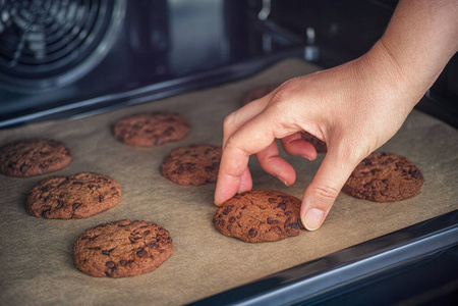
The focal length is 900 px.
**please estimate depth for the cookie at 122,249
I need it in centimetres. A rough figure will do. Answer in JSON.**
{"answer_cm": 68}

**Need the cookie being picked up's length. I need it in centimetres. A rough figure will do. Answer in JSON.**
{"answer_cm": 7}

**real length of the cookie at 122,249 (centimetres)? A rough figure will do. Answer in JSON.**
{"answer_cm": 7}

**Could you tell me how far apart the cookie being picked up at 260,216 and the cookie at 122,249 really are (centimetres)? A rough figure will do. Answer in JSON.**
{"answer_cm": 11}

